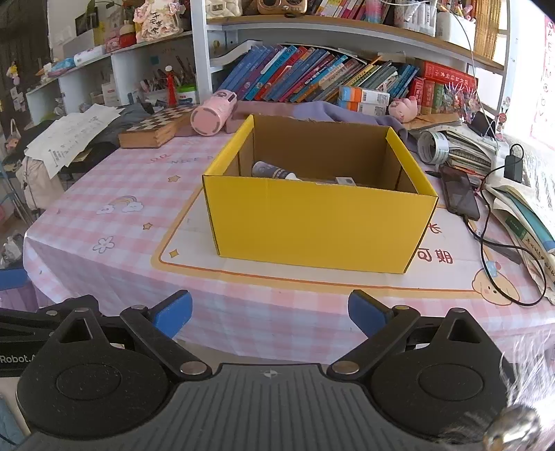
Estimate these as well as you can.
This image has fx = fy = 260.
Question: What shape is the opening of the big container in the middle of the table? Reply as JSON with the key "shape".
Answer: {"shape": "rectangle"}

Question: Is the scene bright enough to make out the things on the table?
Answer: Yes, the scene is brightly lit and the things on the table are easy to see.

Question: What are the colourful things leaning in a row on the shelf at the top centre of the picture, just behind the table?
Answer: Books

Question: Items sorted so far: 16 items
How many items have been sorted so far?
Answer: 16 items have been sorted so far.

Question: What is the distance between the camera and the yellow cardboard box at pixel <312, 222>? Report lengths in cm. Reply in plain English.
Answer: Somewhere near 26.5 cm.

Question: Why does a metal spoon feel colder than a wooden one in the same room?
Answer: Metal conducts heat away from your hand faster than wood does, so it feels colder even at the same temperature.

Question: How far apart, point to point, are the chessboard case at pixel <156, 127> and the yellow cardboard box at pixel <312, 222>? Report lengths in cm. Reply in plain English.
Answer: Around 55.0 cm.

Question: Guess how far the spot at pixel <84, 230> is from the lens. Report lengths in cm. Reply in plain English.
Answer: It's 37.3 cm away.

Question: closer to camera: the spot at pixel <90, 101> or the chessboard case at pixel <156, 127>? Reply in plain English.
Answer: The chessboard case at pixel <156, 127>, by the look of it.

